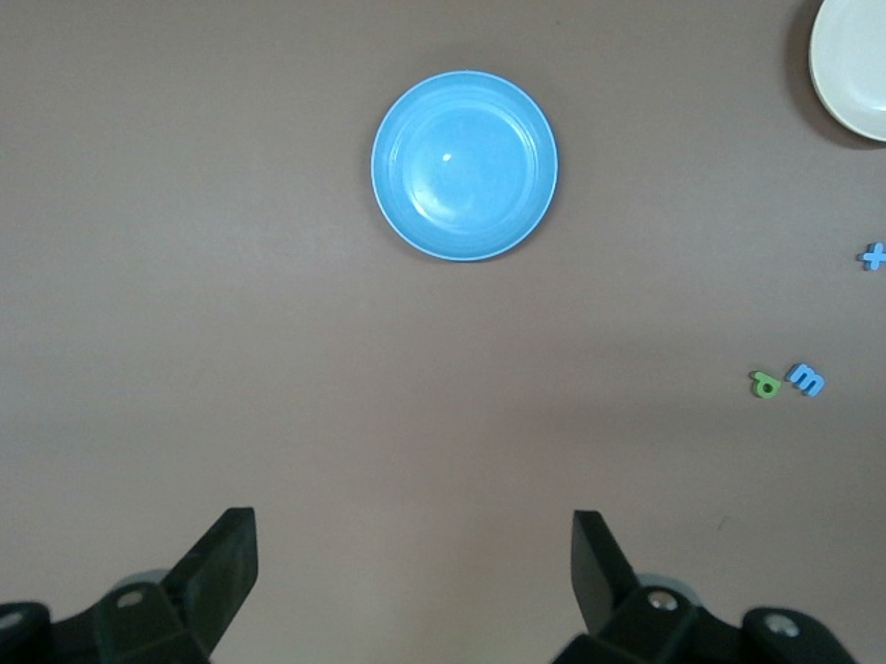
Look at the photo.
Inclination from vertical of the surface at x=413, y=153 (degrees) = 81 deg
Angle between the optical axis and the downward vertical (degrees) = 6 deg
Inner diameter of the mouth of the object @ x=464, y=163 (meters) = 0.19 m
